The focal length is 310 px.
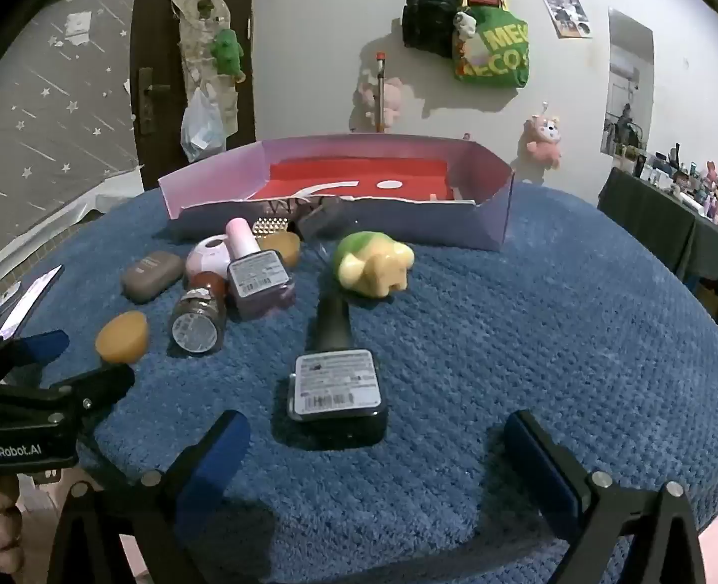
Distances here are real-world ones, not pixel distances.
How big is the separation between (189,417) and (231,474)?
43mm

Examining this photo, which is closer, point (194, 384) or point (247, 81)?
point (194, 384)

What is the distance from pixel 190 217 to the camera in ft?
0.815

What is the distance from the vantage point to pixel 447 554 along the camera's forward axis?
6.6cm

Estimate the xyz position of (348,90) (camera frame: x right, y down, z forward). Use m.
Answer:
(-0.065, -0.969, 1.243)

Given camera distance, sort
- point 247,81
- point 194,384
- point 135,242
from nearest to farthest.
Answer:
point 194,384
point 135,242
point 247,81

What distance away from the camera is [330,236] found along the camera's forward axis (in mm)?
246

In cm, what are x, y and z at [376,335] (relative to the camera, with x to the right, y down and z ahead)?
(0.9, 2.2, 15.2)

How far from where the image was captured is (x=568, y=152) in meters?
1.119

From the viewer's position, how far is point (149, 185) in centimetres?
83.2

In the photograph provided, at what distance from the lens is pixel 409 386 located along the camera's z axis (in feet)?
0.409

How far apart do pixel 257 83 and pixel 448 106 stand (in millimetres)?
971

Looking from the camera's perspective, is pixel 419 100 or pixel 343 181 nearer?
pixel 343 181

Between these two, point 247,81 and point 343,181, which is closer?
point 343,181

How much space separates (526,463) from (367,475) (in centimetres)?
5.6

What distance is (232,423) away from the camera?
9.1cm

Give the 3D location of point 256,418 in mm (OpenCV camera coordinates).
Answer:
(-43, 51, 113)

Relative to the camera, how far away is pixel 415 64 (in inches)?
43.15

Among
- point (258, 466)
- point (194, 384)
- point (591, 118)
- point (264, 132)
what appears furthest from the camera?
point (264, 132)

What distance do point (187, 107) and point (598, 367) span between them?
1359mm

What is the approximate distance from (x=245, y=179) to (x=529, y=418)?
430mm

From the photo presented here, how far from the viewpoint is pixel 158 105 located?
770 mm

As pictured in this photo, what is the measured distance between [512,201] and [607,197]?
1321mm
